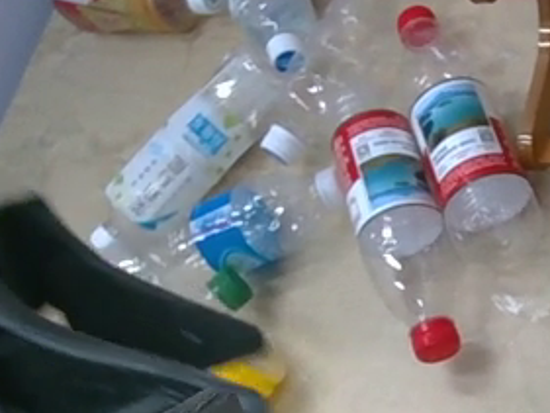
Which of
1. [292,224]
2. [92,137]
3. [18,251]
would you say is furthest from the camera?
[92,137]

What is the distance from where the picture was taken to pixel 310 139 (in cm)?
71.7

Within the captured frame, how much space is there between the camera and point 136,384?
0.301m

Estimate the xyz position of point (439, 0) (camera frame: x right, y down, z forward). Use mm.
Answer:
(141, -175, 733)

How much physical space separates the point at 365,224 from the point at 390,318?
77 millimetres

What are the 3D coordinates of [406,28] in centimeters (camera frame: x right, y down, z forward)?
(10.5, -14.0, 68.4)

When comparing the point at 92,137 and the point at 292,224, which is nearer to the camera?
the point at 292,224

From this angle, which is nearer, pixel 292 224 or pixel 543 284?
pixel 543 284

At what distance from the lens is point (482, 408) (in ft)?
1.796

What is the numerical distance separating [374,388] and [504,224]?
0.151 metres

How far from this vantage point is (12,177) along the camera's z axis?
94.5 cm

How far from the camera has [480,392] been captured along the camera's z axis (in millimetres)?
554

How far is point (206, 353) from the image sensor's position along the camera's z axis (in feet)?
1.311

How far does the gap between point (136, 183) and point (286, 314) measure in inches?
6.63

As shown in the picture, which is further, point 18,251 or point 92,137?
point 92,137

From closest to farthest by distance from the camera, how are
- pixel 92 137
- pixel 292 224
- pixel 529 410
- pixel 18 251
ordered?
1. pixel 18 251
2. pixel 529 410
3. pixel 292 224
4. pixel 92 137

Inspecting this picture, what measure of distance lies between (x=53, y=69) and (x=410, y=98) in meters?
0.448

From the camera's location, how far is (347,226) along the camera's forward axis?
0.680 meters

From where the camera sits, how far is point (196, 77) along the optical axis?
33.81 inches

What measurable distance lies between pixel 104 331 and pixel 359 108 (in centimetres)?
36.3

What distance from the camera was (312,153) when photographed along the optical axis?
736mm

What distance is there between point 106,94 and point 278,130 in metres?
0.280

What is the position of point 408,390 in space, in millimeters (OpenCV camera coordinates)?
(92, 129, 586)
